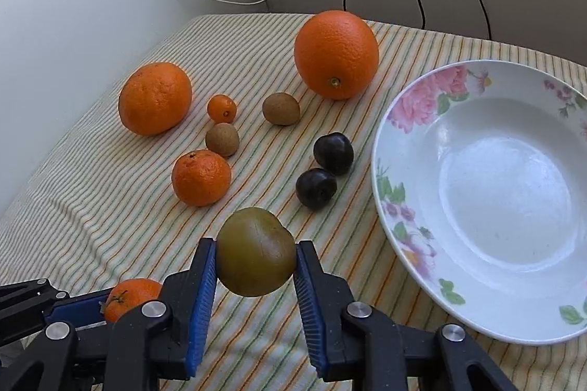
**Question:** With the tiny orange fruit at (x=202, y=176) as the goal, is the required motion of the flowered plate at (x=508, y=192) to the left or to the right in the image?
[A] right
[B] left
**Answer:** [B]

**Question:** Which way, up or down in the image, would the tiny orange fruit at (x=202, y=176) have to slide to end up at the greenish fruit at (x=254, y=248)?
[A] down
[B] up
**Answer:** [A]

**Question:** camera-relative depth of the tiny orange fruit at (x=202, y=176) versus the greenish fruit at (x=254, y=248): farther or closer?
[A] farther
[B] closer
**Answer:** [A]

